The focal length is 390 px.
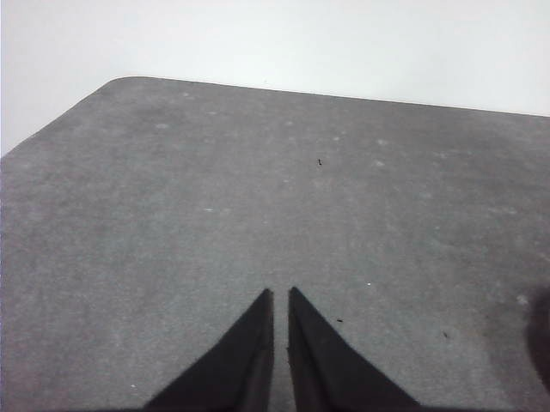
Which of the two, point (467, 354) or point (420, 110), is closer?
point (467, 354)

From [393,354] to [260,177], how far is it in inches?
9.38

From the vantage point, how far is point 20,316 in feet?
0.810

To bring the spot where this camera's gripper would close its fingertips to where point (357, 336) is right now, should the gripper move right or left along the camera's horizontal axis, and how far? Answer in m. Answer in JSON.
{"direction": "right", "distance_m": 0.050}

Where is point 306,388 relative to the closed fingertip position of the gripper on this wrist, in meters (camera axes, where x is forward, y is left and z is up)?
(-0.035, -0.005, -0.011)

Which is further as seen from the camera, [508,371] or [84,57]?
[84,57]

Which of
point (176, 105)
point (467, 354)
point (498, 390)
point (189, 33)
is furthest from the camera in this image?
point (189, 33)

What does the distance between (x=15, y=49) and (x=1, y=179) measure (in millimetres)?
408

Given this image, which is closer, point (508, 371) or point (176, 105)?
point (508, 371)

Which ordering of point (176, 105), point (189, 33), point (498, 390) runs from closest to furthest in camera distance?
point (498, 390) → point (176, 105) → point (189, 33)

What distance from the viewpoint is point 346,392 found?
0.070 m

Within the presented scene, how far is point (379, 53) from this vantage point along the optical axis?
661 millimetres

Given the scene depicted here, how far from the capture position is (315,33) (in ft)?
2.110

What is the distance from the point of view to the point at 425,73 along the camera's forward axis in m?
0.680

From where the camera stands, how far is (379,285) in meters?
0.303

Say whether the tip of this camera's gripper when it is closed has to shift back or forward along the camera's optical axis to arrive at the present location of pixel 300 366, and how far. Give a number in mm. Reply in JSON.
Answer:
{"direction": "back", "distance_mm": 28}

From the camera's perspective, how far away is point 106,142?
46.3 cm

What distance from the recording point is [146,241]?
12.54 inches

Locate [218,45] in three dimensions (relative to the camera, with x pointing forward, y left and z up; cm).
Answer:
(65.5, 10.5, 26.9)

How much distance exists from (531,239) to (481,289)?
111 mm

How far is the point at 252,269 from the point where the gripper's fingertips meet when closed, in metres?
0.183

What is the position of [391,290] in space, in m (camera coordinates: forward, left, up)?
(0.300, -0.084, -0.064)

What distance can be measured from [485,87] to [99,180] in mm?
648

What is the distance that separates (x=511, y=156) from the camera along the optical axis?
0.542m

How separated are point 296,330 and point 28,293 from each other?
242 millimetres

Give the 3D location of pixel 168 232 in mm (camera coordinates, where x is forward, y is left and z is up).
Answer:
(332, 96, -22)

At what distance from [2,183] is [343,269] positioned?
327mm
